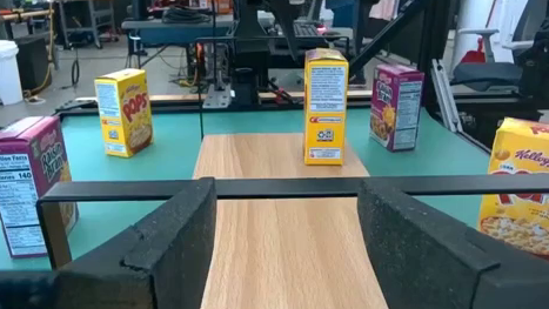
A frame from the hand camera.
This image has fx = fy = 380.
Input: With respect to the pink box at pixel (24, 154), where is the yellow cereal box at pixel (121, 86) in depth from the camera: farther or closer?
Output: farther
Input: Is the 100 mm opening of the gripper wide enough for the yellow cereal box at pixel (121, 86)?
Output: Yes
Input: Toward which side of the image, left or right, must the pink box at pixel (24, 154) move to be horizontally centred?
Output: right
